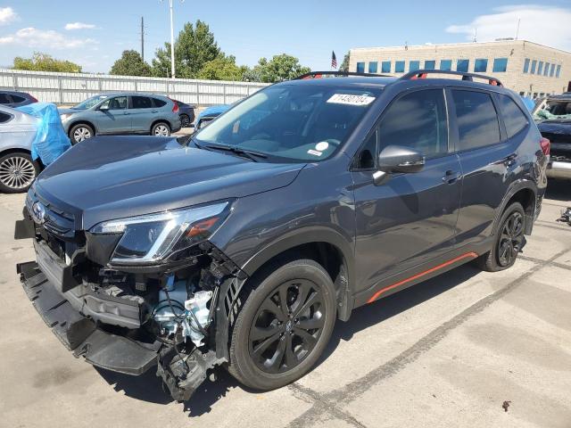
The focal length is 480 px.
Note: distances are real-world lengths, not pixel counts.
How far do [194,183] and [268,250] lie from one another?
536 millimetres

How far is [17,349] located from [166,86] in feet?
97.5

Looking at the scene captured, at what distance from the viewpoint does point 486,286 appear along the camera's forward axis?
472 centimetres

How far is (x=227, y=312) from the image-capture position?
99.0 inches

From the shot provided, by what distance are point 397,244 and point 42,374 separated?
2464 mm

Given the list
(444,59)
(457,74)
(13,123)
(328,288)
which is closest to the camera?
(328,288)

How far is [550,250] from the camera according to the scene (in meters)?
5.97

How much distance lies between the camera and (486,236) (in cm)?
444

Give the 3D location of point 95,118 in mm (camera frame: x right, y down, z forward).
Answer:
(-5994, -3032, 15281)

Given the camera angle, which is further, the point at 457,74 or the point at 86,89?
the point at 86,89

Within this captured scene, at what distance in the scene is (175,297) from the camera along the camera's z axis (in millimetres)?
2555

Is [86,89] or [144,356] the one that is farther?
[86,89]

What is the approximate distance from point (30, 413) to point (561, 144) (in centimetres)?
877

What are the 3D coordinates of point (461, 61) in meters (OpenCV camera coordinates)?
(21.89, -19.01, 60.06)

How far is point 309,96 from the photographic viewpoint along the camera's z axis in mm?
3730

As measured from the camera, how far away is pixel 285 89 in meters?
4.03

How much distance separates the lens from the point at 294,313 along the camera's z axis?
287 centimetres

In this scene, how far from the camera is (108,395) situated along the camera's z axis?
113 inches

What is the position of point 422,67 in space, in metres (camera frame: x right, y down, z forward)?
(18.11, -19.41, 63.94)

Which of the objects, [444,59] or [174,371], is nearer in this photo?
[174,371]

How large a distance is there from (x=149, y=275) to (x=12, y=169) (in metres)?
6.99

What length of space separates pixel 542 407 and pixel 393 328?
1157mm

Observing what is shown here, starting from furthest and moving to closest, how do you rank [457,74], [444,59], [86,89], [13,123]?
[444,59] > [86,89] > [13,123] > [457,74]
